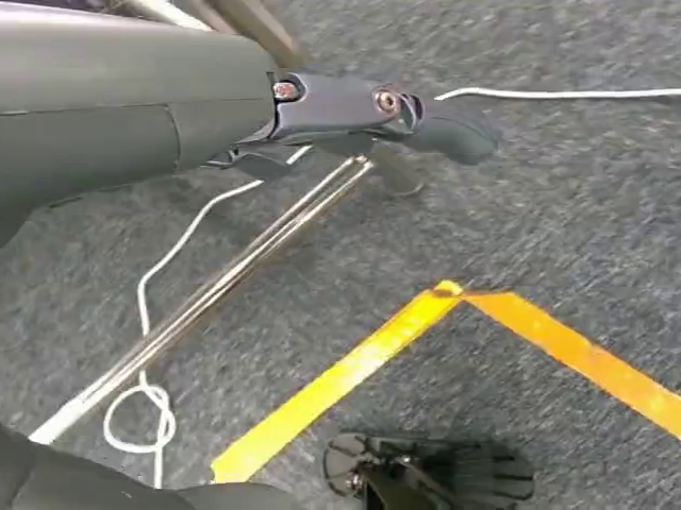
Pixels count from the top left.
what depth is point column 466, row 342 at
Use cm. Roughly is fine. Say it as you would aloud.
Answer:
forty-one centimetres
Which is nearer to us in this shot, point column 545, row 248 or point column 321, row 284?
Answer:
point column 545, row 248
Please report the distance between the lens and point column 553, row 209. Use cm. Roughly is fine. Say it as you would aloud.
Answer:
forty-one centimetres
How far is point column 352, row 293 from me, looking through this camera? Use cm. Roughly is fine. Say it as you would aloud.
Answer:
forty-five centimetres
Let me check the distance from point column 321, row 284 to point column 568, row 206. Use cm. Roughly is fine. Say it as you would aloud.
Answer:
twenty-four centimetres
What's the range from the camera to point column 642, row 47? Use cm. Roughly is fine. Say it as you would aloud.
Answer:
forty centimetres
